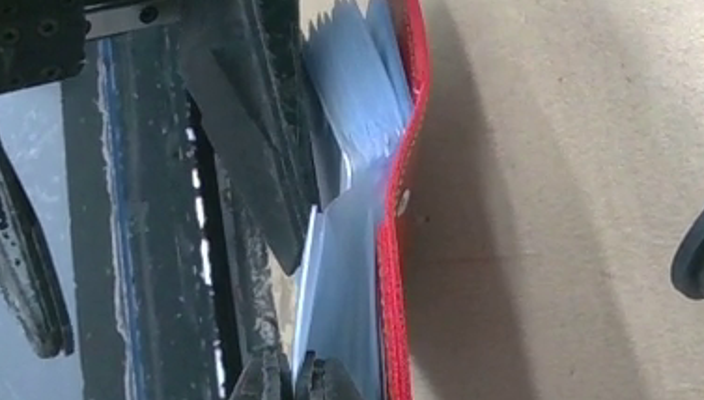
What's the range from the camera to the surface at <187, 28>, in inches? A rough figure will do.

around 8 in

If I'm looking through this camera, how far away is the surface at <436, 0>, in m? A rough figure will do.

around 0.26 m

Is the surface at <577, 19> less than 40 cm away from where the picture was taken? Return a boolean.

true

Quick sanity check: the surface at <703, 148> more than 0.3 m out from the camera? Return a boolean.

false

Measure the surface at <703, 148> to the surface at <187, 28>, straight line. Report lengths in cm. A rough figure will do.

around 13 cm

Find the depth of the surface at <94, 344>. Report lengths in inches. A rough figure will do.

around 15 in

